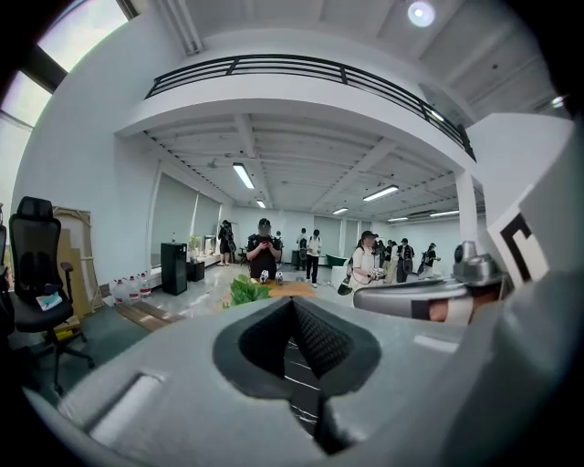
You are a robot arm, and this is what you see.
Pick the farther one: the surface at 324,233 or the plant at 245,291. Reply in plain English.
=> Of the pair the surface at 324,233 and the plant at 245,291, the one farther out is the surface at 324,233.
I need to know: is the surface at 285,235 over 9.8 ft from the camera?
=> yes
What's the camera's distance to the surface at 334,188? Reply in plain English.
=> In camera coordinates, the surface at 334,188 has a depth of 11.7 ft.
Which is at a greater distance from the camera, the surface at 389,150 or the surface at 208,295? Reply in plain English.
=> Given the surface at 389,150 and the surface at 208,295, the farther one from the lens is the surface at 208,295.
What's the depth to the surface at 172,260? Reply in plain English.
=> The distance between the lens and the surface at 172,260 is 7.3 ft.
Tell me if the surface at 164,223 is nearer to the camera than 20 ft.
=> yes
